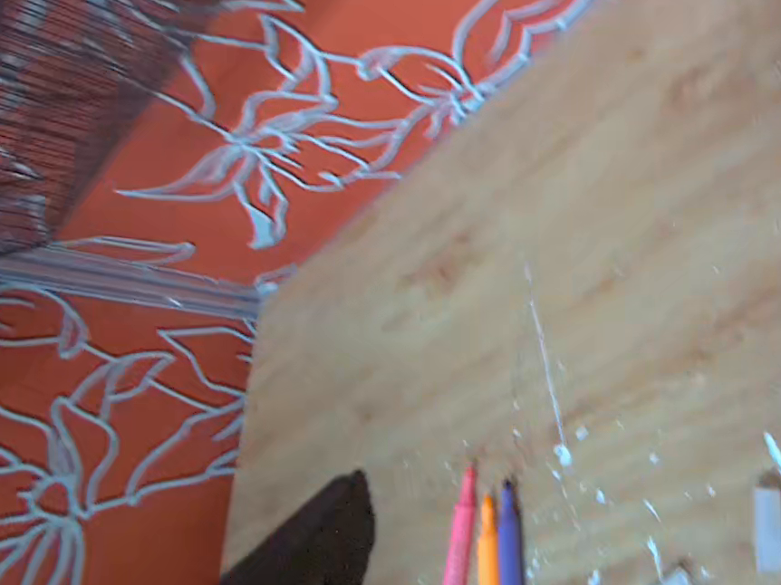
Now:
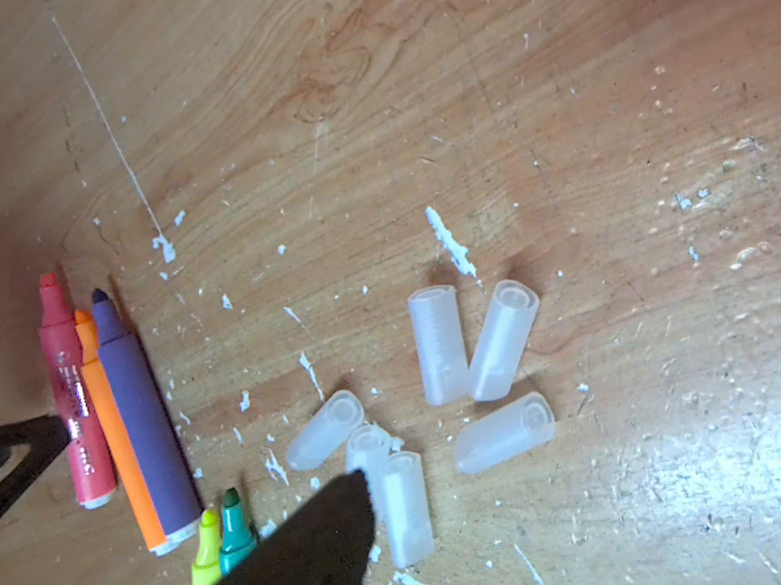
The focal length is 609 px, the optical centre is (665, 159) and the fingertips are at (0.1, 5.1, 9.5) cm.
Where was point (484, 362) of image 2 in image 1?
out of view
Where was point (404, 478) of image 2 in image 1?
out of view
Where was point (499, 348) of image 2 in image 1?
out of view
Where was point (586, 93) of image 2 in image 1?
out of view
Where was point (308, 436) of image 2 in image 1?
out of view
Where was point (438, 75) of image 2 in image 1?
out of view
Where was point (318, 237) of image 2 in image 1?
[682, 451]
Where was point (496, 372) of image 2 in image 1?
out of view
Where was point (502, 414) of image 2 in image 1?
out of view
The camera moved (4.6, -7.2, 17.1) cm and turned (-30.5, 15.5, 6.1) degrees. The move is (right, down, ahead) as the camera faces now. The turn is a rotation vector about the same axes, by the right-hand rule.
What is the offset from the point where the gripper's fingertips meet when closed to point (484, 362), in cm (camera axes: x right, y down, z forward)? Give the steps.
Match in image 1: out of view, so can't triangulate
Depth by eye ≈ 20.2 cm
Right of the camera ≈ -6.0 cm
Down from the camera ≈ 6.3 cm
From the fingertips = (right, down, depth) - fingertips = (-6.0, 6.3, 20.2) - (0.1, 5.1, 9.5) = (-6.1, 1.2, 10.7) cm
Would closing now pinch that exact spot? no
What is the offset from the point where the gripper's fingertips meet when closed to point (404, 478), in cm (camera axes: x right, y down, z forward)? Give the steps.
Match in image 1: out of view, so can't triangulate
Depth by eye ≈ 23.5 cm
Right of the camera ≈ -10.1 cm
Down from the camera ≈ 11.5 cm
From the fingertips = (right, down, depth) - fingertips = (-10.1, 11.5, 23.5) - (0.1, 5.1, 9.5) = (-10.2, 6.4, 14.0) cm
Would closing now pinch that exact spot? no
